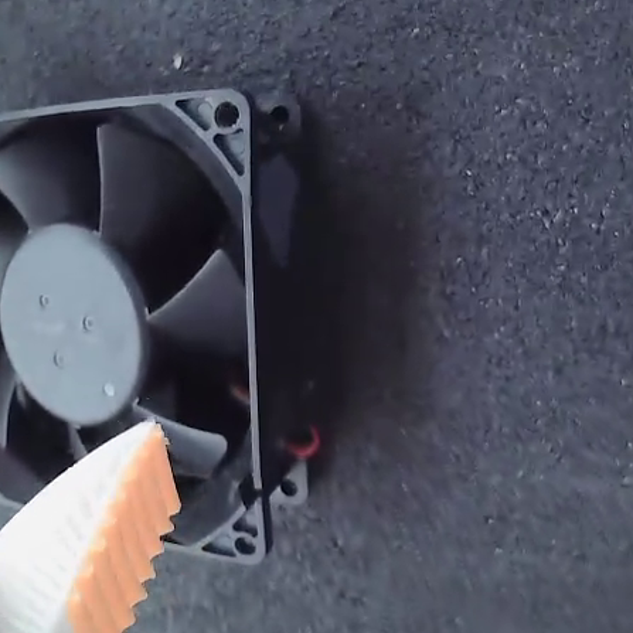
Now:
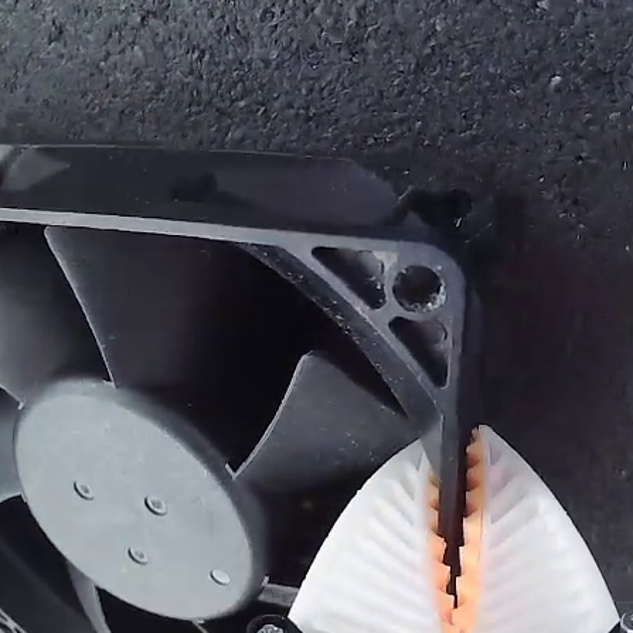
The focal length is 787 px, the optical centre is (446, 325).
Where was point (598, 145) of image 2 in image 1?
[436, 81]
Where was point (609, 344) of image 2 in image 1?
[428, 225]
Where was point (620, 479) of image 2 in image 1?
[429, 343]
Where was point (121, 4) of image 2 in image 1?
out of view
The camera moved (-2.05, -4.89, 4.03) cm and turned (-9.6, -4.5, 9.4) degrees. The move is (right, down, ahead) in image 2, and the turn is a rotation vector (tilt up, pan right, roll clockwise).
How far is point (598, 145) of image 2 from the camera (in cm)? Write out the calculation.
Same point in image 1: (436, 81)
Lens distortion: too large to triangulate
Depth: about 9.8 cm
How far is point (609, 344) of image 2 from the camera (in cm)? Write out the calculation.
Same point in image 1: (428, 225)
Lens distortion: small
Corrected for the turn = (428, 225) rotated by (9.6, 4.5, -9.4) degrees = (462, 87)
Shift in y = 87 - 344 = -257 px
Pixels from centre = 87 - 325 = -238 px
Depth = (focal length * move down - pixels from centre * move ahead) / shift = (787 * (-4.89) - (-238) * 4.03) / (-257) = (-3848.43 - (-959.14)) / (-257) = -2889.29 / (-257) = 11.2 cm
